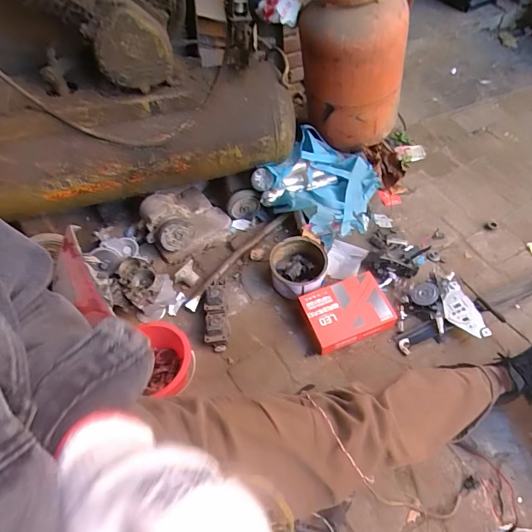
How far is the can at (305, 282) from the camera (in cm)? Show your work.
Edges: (295, 236), (295, 300)
True size ≈ 17.5 cm
Size in pixels = 300 - 236 = 64 px
Focal length ≈ 380 px
Distance = focal length · true size / size in pixels = 380 · 17.5 / 64 = 103.9 cm
